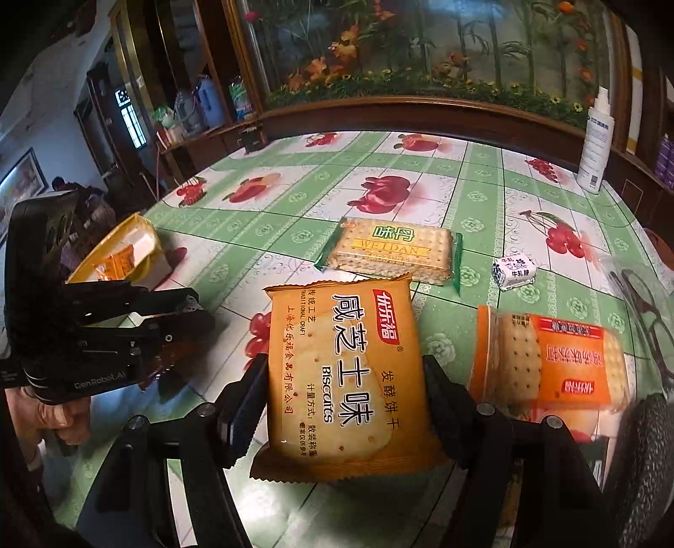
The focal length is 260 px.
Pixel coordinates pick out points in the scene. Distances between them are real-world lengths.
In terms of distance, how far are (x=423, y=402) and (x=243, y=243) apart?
0.232 meters

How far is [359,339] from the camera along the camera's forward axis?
0.358 feet

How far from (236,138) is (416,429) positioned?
63.04 inches

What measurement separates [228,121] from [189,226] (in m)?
1.382

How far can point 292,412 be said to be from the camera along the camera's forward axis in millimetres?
91

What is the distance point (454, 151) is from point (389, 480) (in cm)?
41.5

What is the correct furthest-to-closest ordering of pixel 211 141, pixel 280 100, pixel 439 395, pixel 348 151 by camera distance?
pixel 211 141 > pixel 280 100 > pixel 348 151 > pixel 439 395

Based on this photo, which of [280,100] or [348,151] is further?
[280,100]

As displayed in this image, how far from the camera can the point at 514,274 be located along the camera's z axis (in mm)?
155

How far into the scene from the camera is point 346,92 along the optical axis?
93.9cm

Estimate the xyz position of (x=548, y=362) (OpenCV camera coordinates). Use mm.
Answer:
(111, 39, 105)

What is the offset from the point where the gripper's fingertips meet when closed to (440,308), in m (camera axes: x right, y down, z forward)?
(0.064, -0.025, 0.037)

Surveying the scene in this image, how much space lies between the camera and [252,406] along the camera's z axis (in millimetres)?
82

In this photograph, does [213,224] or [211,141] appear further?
[211,141]

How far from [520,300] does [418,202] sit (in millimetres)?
147

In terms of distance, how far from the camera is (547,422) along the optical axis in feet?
0.189

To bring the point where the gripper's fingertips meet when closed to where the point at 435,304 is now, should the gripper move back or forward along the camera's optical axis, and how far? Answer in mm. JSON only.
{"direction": "forward", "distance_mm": 39}

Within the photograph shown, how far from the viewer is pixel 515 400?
4.02 inches

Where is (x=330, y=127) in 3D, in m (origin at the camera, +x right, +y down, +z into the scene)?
(-0.065, -0.786, 1.071)

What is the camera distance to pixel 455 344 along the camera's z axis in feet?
0.481

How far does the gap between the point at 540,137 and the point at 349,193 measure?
992mm

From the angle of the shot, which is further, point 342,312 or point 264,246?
point 264,246

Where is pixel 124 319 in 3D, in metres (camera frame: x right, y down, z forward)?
(-0.249, 0.033, 0.215)

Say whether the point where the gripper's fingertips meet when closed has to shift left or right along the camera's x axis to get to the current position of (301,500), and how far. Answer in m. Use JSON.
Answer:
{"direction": "left", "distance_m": 0.023}

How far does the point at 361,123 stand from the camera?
3.281 ft

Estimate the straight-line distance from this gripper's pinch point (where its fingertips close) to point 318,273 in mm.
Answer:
92

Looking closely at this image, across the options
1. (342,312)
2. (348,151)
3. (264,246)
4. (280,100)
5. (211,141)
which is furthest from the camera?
(211,141)
